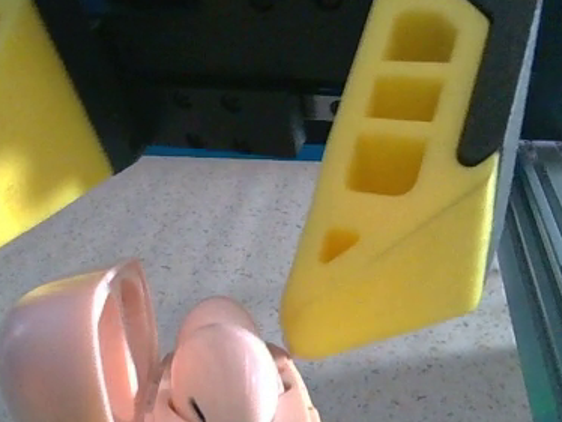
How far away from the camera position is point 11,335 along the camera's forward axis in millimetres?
61

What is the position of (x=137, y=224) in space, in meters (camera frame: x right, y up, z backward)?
(-0.129, -0.012, -0.516)

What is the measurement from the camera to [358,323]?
0.092 meters

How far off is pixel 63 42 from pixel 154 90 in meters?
0.031

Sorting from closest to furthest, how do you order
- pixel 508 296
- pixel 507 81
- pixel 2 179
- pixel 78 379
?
pixel 78 379
pixel 507 81
pixel 2 179
pixel 508 296

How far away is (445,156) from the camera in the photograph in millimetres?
88

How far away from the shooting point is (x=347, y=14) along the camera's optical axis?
136 mm

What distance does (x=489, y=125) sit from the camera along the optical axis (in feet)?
0.288

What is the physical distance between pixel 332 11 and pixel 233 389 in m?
0.100

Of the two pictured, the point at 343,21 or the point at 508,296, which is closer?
the point at 343,21

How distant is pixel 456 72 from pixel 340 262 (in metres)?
0.034

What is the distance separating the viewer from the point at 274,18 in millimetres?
142

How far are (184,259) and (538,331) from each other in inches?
10.30

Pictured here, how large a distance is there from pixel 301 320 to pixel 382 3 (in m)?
0.055

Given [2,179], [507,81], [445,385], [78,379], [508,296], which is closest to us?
[78,379]

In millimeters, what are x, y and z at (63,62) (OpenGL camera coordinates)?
(-55, 38, -146)

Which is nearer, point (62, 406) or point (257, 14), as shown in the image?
point (62, 406)

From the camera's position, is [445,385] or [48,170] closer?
[48,170]

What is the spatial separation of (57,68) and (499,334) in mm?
326

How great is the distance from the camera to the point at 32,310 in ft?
0.203

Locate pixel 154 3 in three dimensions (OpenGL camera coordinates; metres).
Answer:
(-0.035, 0.056, -0.159)

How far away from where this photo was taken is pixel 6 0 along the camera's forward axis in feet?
0.436

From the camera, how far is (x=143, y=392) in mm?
72
